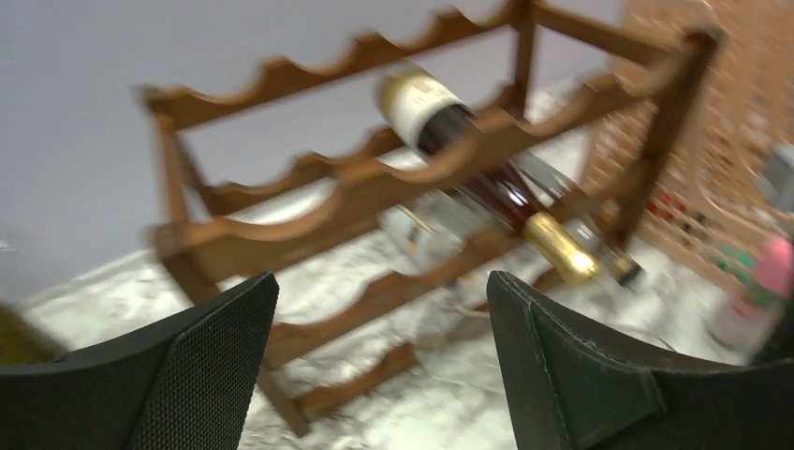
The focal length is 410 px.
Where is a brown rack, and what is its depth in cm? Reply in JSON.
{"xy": [211, 250], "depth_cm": 21.7}
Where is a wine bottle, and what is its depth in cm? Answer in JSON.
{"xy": [428, 116], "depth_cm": 41.8}
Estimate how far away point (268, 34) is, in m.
0.515
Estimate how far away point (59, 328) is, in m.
0.508
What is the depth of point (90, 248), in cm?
57.1
